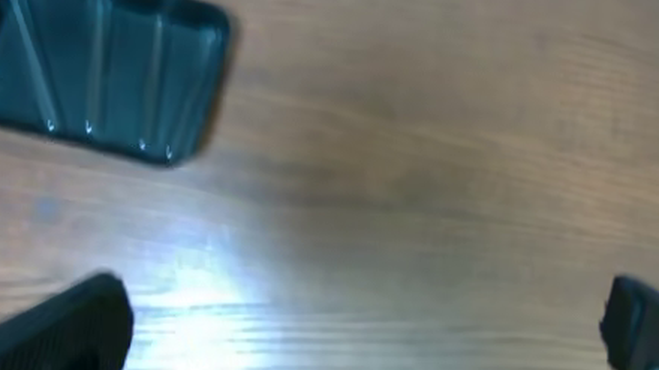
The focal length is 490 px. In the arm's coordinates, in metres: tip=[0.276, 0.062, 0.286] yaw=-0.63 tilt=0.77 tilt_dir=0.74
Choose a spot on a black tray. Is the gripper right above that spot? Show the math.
Black tray: at (78, 57)
Spot straight below the gripper: (293, 286)
Gap right in the image ≈ -0.181 m
Gap up in the image ≈ 0.171 m
Image right, in the arm's axes = (cos(yaw), sin(yaw)) = (cos(-0.63), sin(-0.63)) = (0.808, -0.589)
Image up, in the arm's axes = (-sin(yaw), cos(yaw)) = (0.589, 0.808)
Move = gap right × image right + gap up × image up = -0.181 × (0.808, -0.589) + 0.171 × (0.589, 0.808) = (-0.046, 0.245) m
New position = tip + move = (0.276, 0.062) + (-0.046, 0.245) = (0.230, 0.307) m
Distance to move = √((-0.046)² + 0.245²) = 0.249 m
Lined up (within 0.02 m)? 0.249 ≥ 0.02, so no
